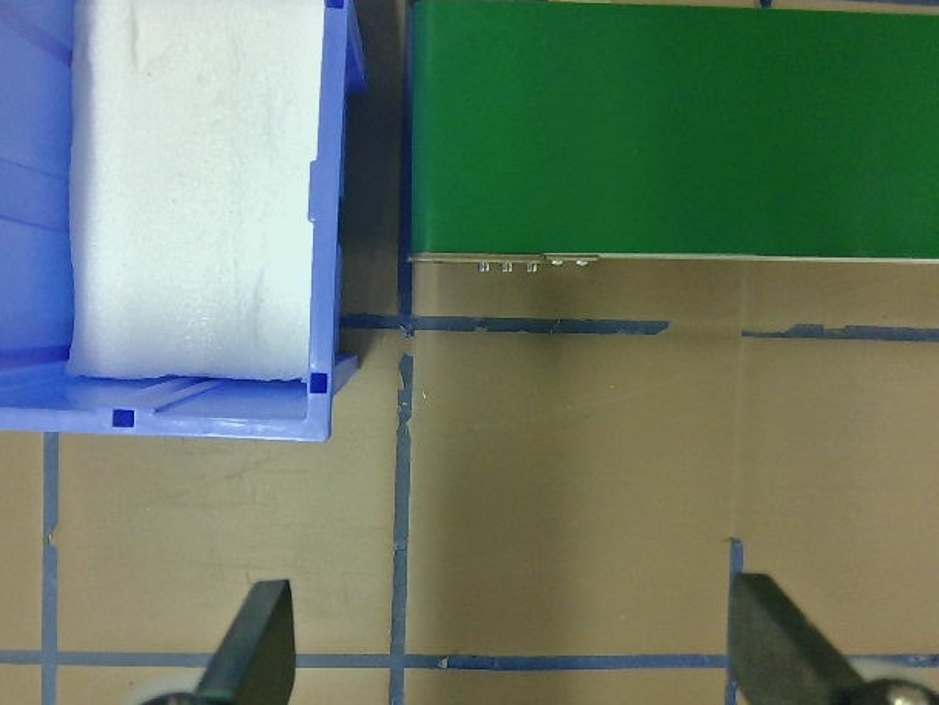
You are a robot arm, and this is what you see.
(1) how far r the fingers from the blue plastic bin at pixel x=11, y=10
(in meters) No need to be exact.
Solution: 0.41 meters, roughly.
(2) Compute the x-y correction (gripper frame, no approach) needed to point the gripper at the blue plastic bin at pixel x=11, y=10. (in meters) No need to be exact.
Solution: Move 0.25 meters left and 0.21 meters up.
